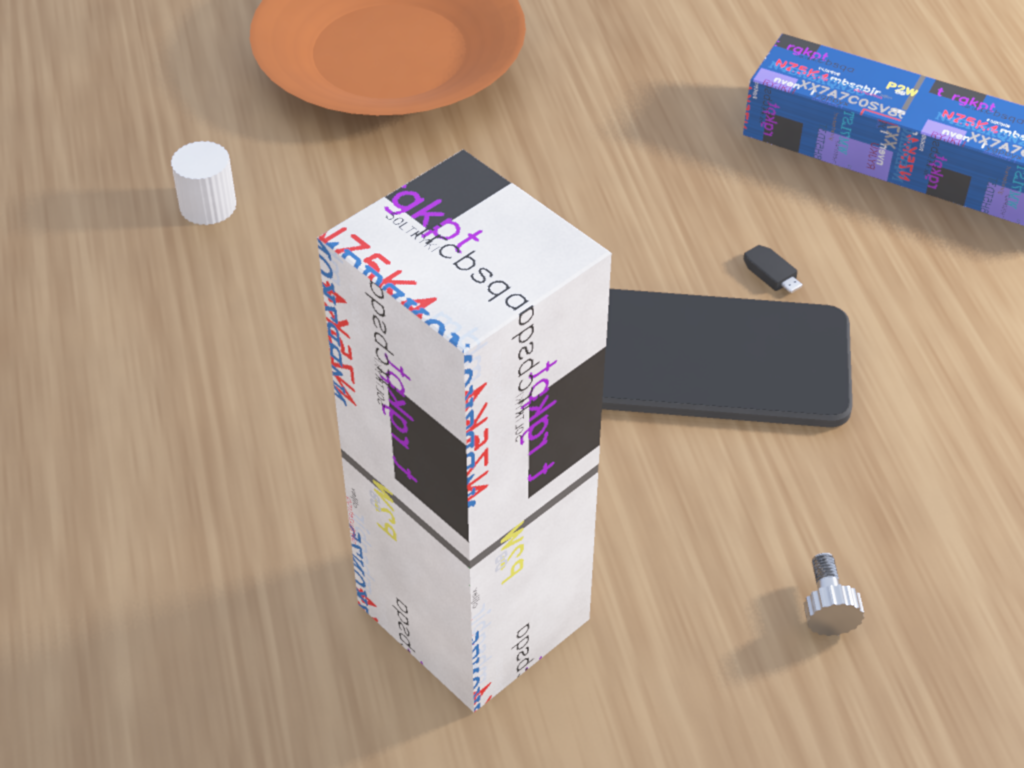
What's the camera depth reading for the spot at column 626, row 349 in cm? Answer in a sentence.

I'd estimate 83.5 cm.

What is the direct line distance between the plug at column 772, row 268 and the plate at column 386, row 50 in cm? Tell me briefly.

27.4 cm or so.

Does the box at column 468, row 418 sit beyond the 100 cm mark from the camera? Answer yes or no.

No

the depth at the plate at column 386, row 50 in cm? Answer in a sentence.

I'd say 99.9 cm.

